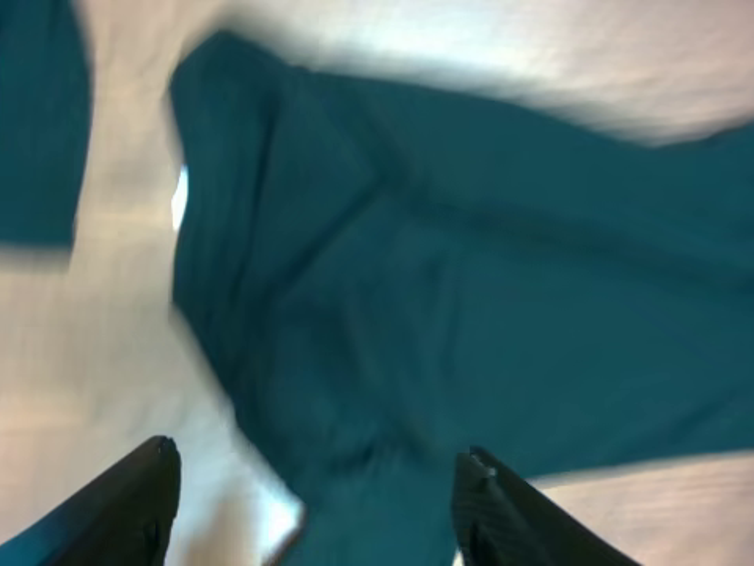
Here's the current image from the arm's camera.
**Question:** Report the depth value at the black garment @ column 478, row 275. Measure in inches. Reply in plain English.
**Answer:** 16.1 in or so.

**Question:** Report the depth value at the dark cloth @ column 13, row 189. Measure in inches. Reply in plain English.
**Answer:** 15.0 in or so.

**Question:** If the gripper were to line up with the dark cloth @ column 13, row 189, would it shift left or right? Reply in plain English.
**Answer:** Easy: left.

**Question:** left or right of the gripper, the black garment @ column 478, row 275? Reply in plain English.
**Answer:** Confirmed: right.

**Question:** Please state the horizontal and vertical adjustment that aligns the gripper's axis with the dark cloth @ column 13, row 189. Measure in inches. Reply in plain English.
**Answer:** Shift 9.1 in to the left and 1.2 in down.

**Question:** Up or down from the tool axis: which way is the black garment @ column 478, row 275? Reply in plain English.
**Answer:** The gripper should go down.

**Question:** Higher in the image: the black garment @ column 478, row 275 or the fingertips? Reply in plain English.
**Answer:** The black garment @ column 478, row 275 is higher in the image.

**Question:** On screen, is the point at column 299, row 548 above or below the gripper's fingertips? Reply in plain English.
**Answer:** In the photo, the point at column 299, row 548 is below the gripper's fingertips.

